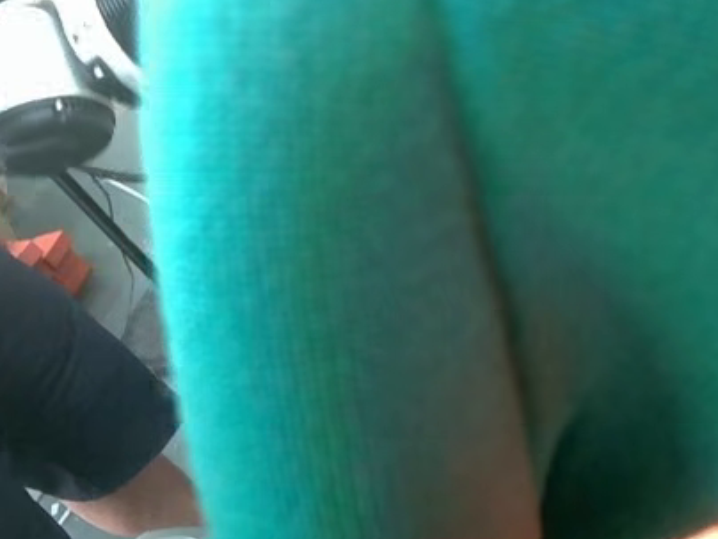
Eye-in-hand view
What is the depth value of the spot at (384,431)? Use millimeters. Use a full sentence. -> Relative to the camera, the spot at (384,431) sits at a depth of 53 mm.
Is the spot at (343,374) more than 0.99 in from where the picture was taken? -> Yes
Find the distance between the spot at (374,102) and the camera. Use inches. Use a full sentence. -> The camera sees the spot at (374,102) at a depth of 2.1 in.
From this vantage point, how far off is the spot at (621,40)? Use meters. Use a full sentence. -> The distance between the lens and the spot at (621,40) is 0.053 m.
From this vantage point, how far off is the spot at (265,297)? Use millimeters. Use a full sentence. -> The z-distance from the camera to the spot at (265,297) is 53 mm.
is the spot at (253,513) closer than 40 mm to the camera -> No
